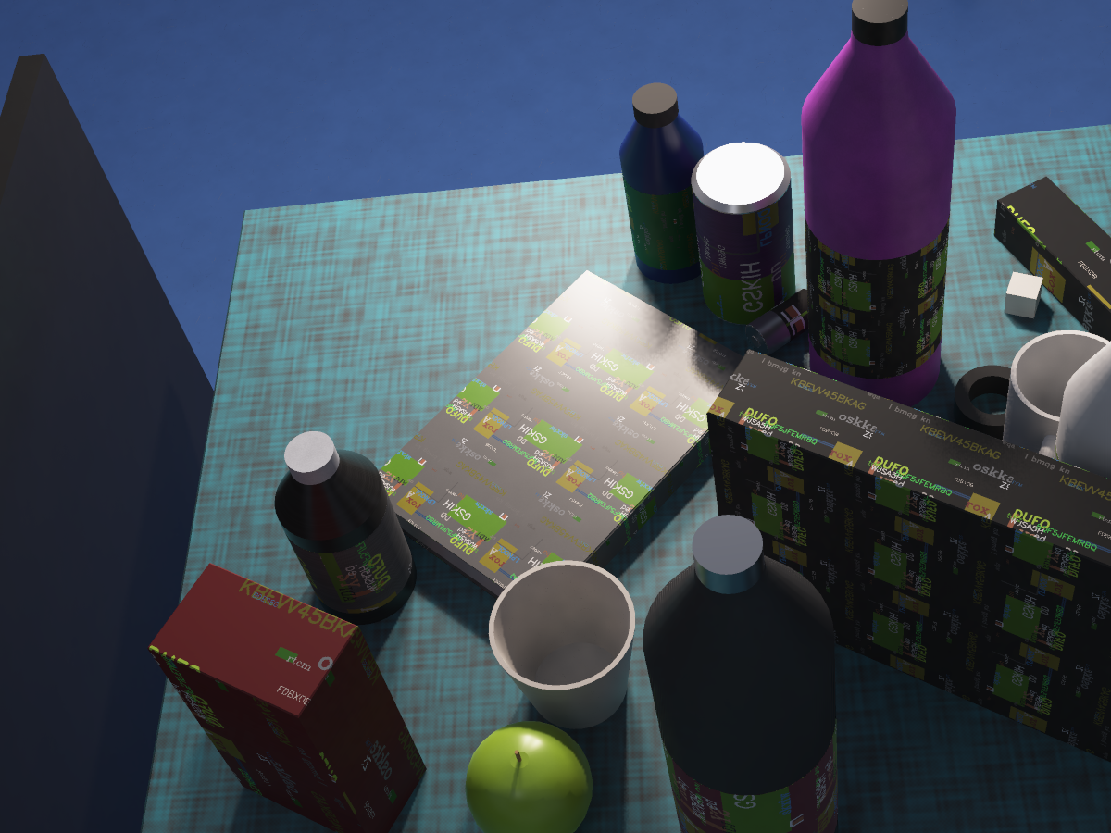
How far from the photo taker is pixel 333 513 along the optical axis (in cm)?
98.3

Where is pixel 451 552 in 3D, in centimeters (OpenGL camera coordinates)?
(-6.7, -8.7, -106.1)

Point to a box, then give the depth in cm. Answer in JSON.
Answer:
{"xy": [291, 702], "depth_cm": 83.9}

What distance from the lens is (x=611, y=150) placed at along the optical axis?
2.560 m

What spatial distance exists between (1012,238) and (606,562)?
377 mm

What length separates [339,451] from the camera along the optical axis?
1004mm

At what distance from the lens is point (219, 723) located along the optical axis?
918 millimetres

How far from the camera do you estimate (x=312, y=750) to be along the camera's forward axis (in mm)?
867

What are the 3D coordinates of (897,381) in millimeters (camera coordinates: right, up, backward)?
(224, 23, -1081)

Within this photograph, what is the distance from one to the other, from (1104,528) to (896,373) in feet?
0.921

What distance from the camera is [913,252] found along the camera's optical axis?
98.6 centimetres

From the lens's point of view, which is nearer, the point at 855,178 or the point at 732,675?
the point at 732,675

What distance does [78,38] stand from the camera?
2926mm

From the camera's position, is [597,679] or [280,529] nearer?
[597,679]

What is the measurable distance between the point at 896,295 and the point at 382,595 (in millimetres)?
373

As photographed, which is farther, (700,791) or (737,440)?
(737,440)

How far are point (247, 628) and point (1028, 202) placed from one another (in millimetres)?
626

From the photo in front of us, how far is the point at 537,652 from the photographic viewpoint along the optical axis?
3.348 feet
